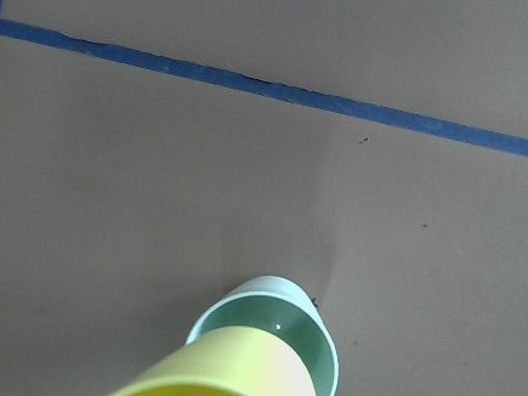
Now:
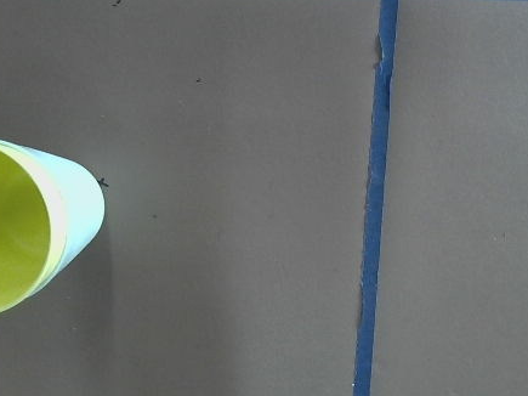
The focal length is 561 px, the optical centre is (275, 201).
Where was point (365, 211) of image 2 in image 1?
out of view
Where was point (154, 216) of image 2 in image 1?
[355, 343]
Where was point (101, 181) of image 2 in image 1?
[313, 301]
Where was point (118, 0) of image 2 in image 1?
[365, 138]
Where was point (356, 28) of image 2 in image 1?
out of view
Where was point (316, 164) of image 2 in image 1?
[521, 324]
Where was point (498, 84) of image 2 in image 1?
out of view
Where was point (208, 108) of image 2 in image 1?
[428, 253]
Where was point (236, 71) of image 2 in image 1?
[463, 224]
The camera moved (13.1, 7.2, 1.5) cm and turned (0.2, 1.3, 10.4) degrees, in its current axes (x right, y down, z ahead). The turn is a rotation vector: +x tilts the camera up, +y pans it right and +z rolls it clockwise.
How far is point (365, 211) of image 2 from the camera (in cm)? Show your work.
In image 1: out of view, so can't triangulate
Depth by eye ≈ 33.9 cm
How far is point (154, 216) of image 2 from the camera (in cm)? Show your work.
In image 1: (355, 343)
Lens distortion: small
Without the rotation = (355, 343) rotated by (-0.2, -1.3, -10.4) degrees = (367, 329)
Disparity in x = 367 - 154 = 213 px
Pixels from centre = 367 - 275 = 92 px
Depth = (focal length · move right - pixels from centre · move ahead) / disparity = (561 · 13.1 - 92 · 1.5) / 213 = (7349.1 - 138) / 213 = 7211.1 / 213 = 33.9 cm
